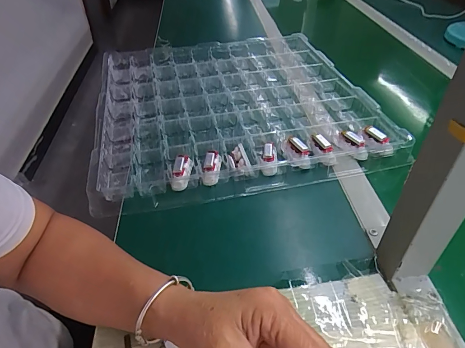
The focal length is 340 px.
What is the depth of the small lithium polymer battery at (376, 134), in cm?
51.6
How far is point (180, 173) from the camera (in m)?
0.456
